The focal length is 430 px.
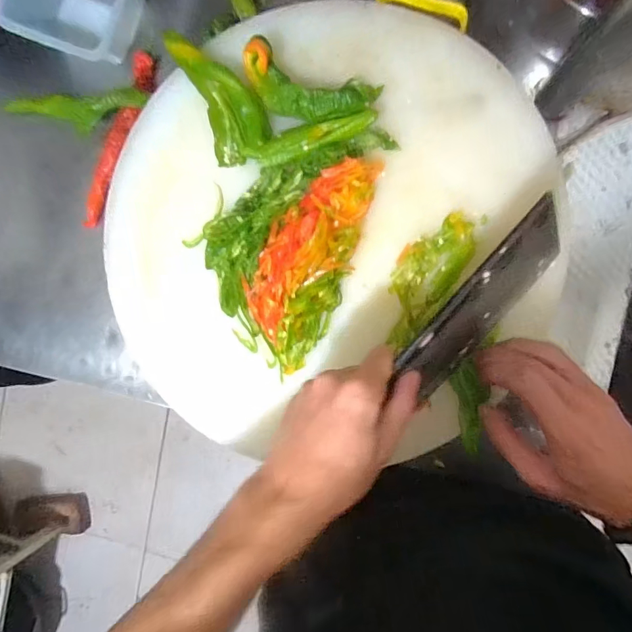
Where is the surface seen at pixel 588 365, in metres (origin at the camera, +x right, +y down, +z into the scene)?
(0.296, 0.054, 0.465)

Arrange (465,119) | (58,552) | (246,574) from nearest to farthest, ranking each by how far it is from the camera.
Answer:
(246,574), (465,119), (58,552)

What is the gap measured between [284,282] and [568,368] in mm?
228

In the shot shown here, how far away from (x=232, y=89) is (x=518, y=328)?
0.325 meters

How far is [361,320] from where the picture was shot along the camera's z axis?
39.4cm

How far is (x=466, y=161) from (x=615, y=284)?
23.2 cm

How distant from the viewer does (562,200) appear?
0.460 metres

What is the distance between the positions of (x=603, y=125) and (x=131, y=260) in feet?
1.670

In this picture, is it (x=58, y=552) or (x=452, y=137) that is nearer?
(x=452, y=137)

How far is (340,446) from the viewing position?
0.844ft

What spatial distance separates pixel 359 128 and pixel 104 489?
1569mm

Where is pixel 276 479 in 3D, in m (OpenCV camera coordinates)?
(-0.024, 0.101, 0.264)

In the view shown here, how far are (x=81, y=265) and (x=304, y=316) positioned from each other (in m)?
0.348

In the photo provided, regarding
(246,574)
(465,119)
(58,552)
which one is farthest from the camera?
(58,552)

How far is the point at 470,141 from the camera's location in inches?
14.55

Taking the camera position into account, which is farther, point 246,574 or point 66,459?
point 66,459

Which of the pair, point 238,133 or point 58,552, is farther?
point 58,552

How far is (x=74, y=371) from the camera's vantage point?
0.560m

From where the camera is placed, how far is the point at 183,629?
22.6 cm

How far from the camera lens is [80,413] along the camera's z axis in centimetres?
149.1

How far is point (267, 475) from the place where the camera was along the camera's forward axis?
10.64 inches

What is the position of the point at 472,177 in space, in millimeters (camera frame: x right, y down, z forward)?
(136, -121, 372)

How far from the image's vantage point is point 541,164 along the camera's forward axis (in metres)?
0.350
